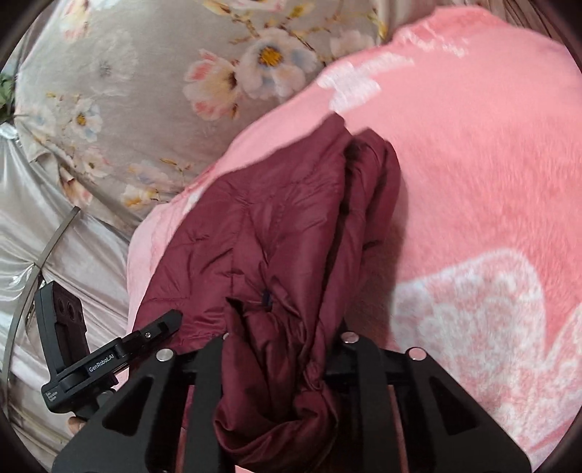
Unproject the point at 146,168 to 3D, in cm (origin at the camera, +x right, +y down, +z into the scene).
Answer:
(-51.9, -24.4, 65.8)

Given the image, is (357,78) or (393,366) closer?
(393,366)

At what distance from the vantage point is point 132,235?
2.574 ft

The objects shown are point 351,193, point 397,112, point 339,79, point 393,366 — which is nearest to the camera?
point 393,366

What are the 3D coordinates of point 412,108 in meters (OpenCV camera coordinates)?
(0.158, -0.166, 0.223)

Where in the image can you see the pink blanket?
[490,163]

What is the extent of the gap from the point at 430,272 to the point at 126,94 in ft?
2.524

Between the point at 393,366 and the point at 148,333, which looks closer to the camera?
the point at 393,366

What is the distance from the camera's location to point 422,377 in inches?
2.09

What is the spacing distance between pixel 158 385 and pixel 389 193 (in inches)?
6.16

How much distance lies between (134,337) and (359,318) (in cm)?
17.5

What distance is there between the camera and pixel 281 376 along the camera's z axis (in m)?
0.074

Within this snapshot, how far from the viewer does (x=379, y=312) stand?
0.457 ft

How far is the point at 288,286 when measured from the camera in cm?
9.6

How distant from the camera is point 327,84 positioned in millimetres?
471

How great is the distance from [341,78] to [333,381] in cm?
58.7

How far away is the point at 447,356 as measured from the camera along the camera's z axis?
0.301 feet

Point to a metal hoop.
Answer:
[39, 262]

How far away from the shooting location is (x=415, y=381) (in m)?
0.052
